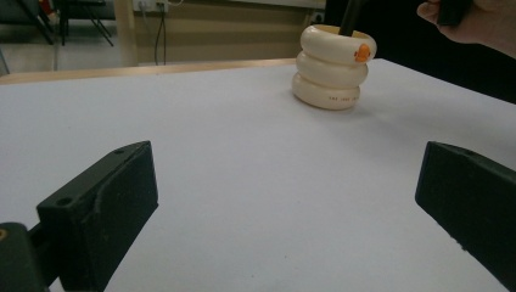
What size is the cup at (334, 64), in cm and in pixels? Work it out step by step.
Physical size: about 9.5 cm
Edge pixels: (325, 108), (340, 36)
Size in pixels = sqrt((340 - 325)^2 + (108 - 36)^2) = 74 px
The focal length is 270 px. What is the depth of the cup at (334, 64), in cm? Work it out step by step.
Depth = focal length * physical size / size in pixels = 270 * 9.5 / 74 = 34.7 cm
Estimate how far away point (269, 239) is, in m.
0.18
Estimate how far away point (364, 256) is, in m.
0.18
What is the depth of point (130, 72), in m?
0.45
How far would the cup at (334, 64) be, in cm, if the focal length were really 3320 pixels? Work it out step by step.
Depth = focal length * physical size / size in pixels = 3320 * 9.5 / 74 = 426.2 cm
